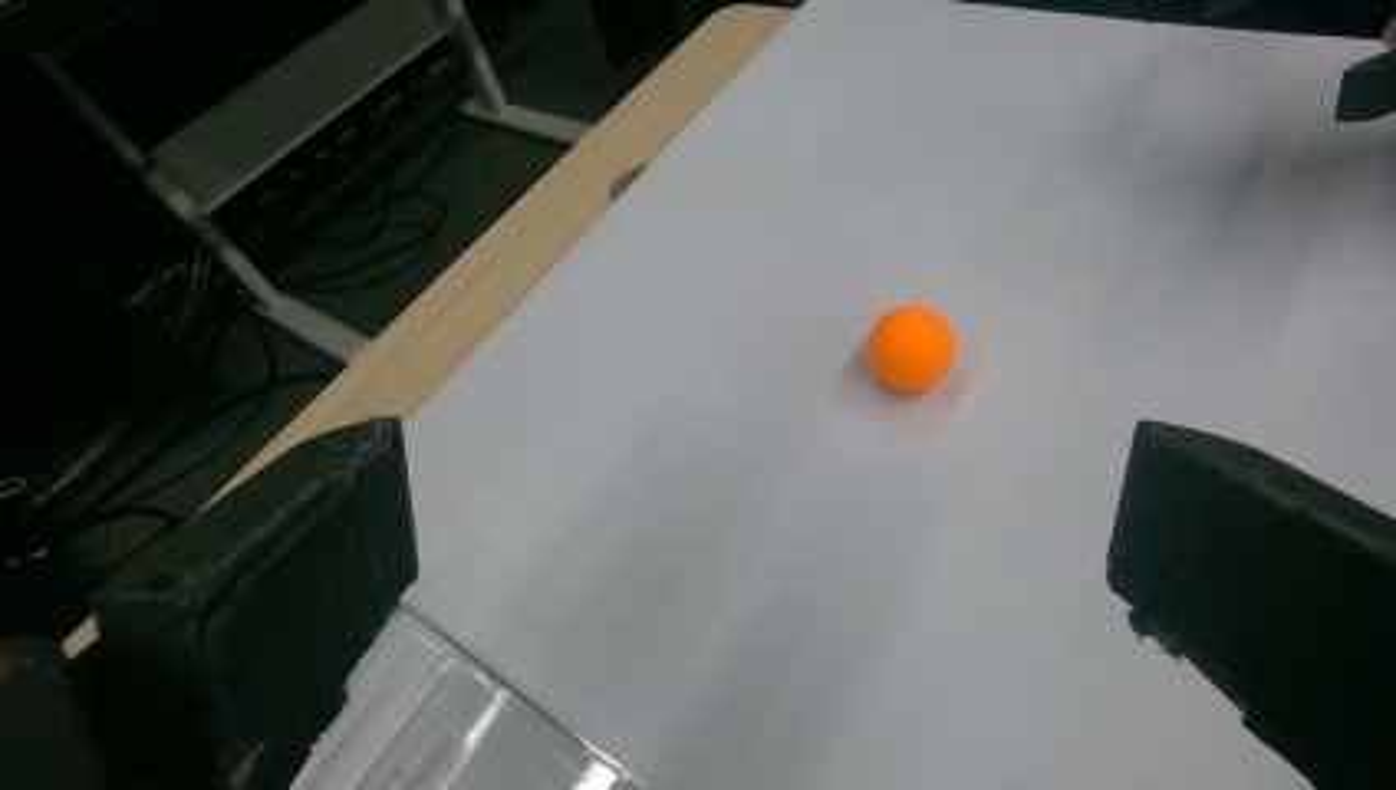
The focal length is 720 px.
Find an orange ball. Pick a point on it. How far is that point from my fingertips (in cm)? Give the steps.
Where the fingertips would meet: pixel (758, 442), depth ~ 11.4 cm
Orange ball: pixel (913, 337), depth ~ 32.6 cm
Forward = object depth - fingertip depth = 32.6 - 11.4 = 21.2 cm
Right of the fingertips ~ 8.9 cm
Down from the fingertips ~ -3.4 cm
Straight-line distance = sqrt(forward**2 + right**2 + down**2) = sqrt(21.2**2 + 8.9**2 + (-3.4)**2) = 23.2 cm
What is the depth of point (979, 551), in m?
0.30
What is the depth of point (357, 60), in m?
1.60
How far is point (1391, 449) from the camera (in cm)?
29.1
